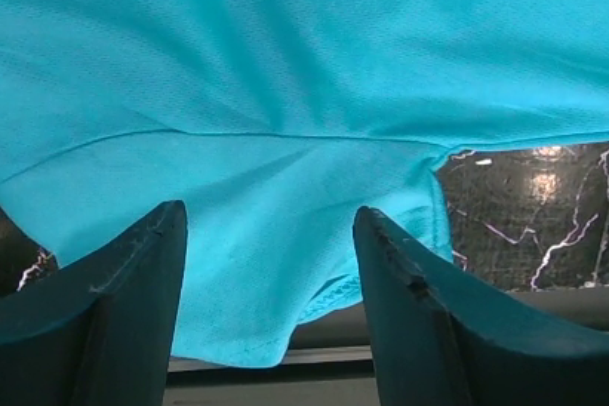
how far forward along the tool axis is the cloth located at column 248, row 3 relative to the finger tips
about 3.5 inches

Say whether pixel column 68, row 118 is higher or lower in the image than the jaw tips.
higher

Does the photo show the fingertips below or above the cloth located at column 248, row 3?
below

